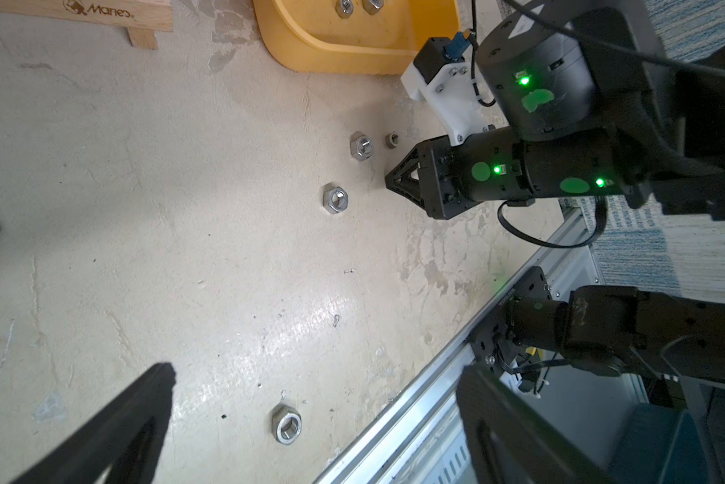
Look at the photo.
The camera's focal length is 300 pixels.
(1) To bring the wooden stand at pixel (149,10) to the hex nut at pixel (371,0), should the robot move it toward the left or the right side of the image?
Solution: right
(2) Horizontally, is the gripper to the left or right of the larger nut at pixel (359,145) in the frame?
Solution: left
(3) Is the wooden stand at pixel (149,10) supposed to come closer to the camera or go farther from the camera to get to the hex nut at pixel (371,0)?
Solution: farther
